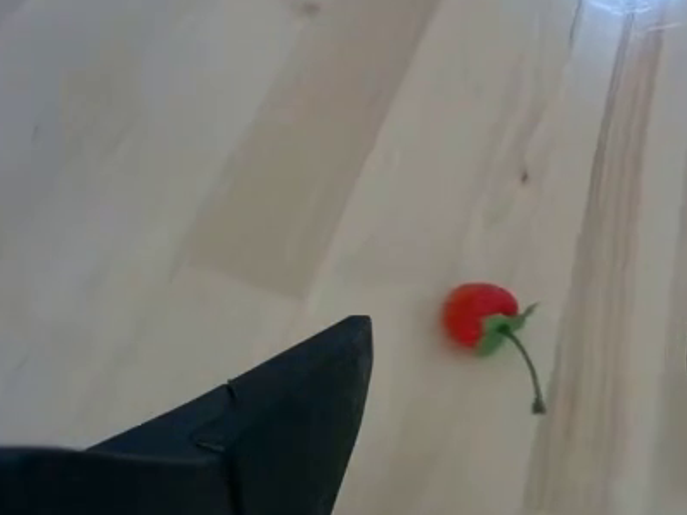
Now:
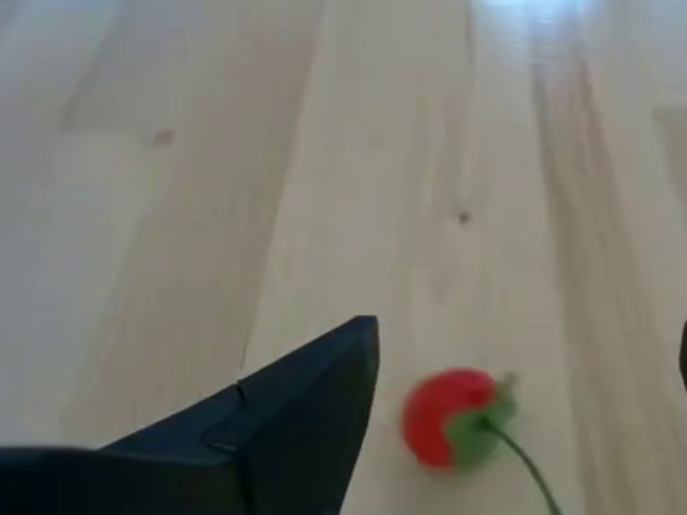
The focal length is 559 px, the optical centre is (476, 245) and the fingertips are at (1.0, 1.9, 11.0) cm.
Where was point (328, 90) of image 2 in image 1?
[448, 28]
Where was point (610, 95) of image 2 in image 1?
[660, 129]
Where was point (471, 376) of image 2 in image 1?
[504, 294]
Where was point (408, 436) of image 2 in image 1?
[448, 320]
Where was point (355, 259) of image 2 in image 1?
[435, 177]
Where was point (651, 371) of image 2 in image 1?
[619, 335]
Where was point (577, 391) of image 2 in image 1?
[567, 330]
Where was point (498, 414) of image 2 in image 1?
[513, 325]
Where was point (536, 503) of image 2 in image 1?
[526, 389]
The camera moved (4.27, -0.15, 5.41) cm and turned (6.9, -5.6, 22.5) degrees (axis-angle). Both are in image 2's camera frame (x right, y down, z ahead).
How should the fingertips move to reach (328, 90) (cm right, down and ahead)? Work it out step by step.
In image 1: (448, 28)
Lens distortion: small
With the camera's turn undone = (448, 28) rotated by (-6.9, 5.6, -22.5) degrees = (437, 117)
Shift in x = 437 − 328 = 109 px
Pixels from centre = 437 − 476 = -39 px
Depth = (focal length × move right − pixels from centre × move ahead) / shift = (559 × 4.27 − (-39) × 5.41) / 109 = (2386.93 − (-210.99)) / 109 = 2597.92 / 109 = 23.8 cm
Right of the camera = (x − centre x) × depth / focal length = (328 − 476) × 23.8 / 559 = -6.3 cm
Down from the camera = (y − centre y) × depth / focal length = (90 − 245) × 23.8 / 559 = -6.6 cm
Offset = (right, down, depth) − fingertips = (-6.3, -6.6, 23.8) − (1.0, 1.9, 11.0) = (-7.3, -8.5, 12.8) cm
Between the fingers? no
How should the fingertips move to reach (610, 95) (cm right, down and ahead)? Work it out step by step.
In image 1: (660, 129)
Lens distortion: small
With the camera's turn undone = (660, 129) rotated by (-6.9, 5.6, -22.5) degrees = (669, 121)
Shift in x = 669 − 610 = 59 px
Pixels from centre = 669 − 476 = 193 px
Depth = (focal length × move right − pixels from centre × move ahead) / shift = (559 × 4.27 − 193 × 5.41) / 59 = (2386.93 − 1044.13) / 59 = 1342.8 / 59 = 22.8 cm
Right of the camera = (x − centre x) × depth / focal length = (610 − 476) × 22.8 / 559 = 5.5 cm
Down from the camera = (y − centre y) × depth / focal length = (95 − 245) × 22.8 / 559 = -6.1 cm
Offset = (right, down, depth) − fingertips = (5.5, -6.1, 22.8) − (1.0, 1.9, 11.0) = (4.5, -8.0, 11.8) cm
Between the fingers? no
